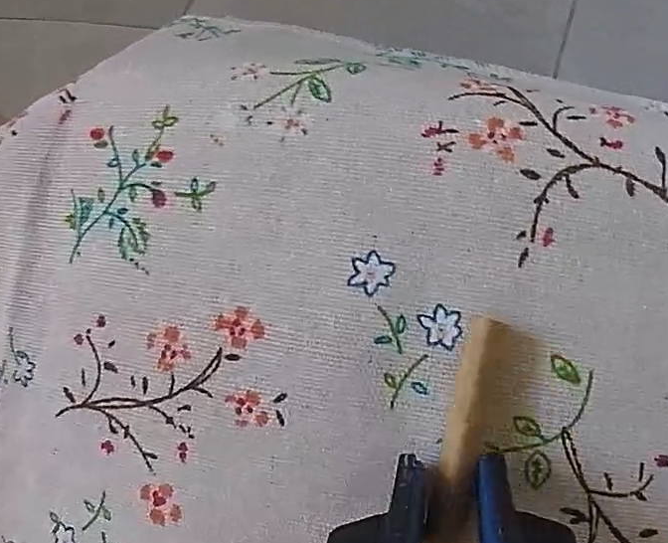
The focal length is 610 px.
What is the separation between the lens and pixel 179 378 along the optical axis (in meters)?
0.122

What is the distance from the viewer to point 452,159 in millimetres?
119

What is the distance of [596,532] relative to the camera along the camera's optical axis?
0.329ft

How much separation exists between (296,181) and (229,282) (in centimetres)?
2.4

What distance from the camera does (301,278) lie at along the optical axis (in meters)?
0.120

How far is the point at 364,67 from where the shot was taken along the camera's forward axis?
132 mm

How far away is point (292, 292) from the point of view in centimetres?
12.0

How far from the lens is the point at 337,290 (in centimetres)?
11.8

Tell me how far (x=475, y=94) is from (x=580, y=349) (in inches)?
2.24

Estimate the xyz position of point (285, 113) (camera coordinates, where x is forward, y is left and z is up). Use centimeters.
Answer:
(12.8, 1.1, 3.3)

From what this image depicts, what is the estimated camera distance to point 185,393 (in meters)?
0.121

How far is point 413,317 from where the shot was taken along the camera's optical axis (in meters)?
0.115

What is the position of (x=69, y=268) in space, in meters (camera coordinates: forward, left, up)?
(0.132, 0.061, 0.002)

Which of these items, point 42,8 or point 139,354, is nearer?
point 139,354

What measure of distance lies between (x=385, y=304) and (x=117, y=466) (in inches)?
2.66

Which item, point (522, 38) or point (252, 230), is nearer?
point (252, 230)

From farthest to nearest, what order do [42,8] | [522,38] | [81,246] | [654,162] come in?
1. [42,8]
2. [522,38]
3. [81,246]
4. [654,162]

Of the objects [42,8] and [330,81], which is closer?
[330,81]

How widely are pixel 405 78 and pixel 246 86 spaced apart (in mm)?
35

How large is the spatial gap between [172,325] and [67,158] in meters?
0.052

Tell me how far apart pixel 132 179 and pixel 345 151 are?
0.159 feet

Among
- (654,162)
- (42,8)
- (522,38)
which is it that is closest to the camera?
(654,162)

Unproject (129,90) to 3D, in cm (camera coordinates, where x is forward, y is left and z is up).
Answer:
(13.9, 5.1, 4.4)
